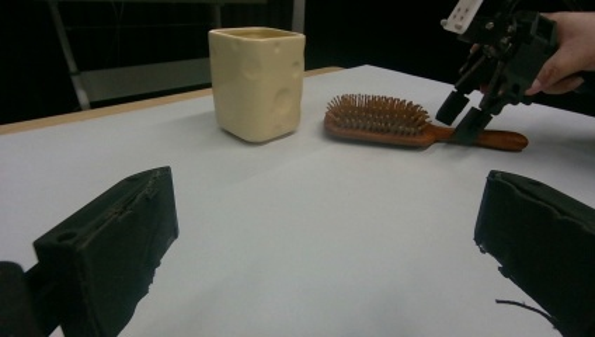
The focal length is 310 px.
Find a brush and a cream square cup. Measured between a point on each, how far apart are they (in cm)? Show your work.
Brush: pixel (393, 122), depth ≈ 34.2 cm
Cream square cup: pixel (258, 79), depth ≈ 29.9 cm
Difference across the image ≈ 15.0 cm
Depth difference = 34.2 − 29.9 = 4.3 cm
Straight-line distance = √(difference across the image² + depth difference²) = √(15.0² + 4.3²) = 15.6 cm
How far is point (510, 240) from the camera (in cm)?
7.9
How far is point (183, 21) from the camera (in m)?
1.630
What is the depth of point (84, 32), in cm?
140.8
